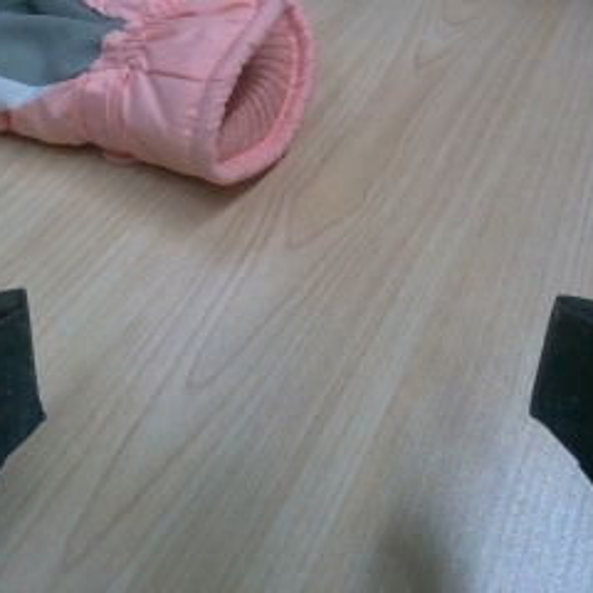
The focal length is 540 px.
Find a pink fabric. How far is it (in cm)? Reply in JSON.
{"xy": [189, 97], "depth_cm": 16.9}
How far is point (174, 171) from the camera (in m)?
0.20
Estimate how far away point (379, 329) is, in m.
0.15
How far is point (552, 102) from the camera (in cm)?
22.0
